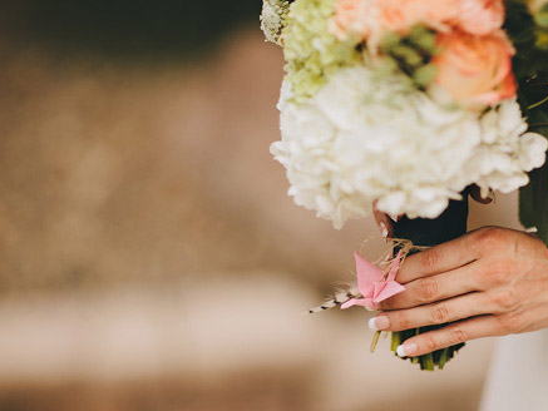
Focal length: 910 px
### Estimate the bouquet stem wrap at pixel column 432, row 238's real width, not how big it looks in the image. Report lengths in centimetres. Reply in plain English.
Somewhere near 5.8 cm.

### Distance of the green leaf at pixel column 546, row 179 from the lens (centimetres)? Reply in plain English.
Roughly 69.3 cm.

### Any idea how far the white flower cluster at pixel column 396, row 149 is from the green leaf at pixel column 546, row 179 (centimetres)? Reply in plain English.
15.8 cm

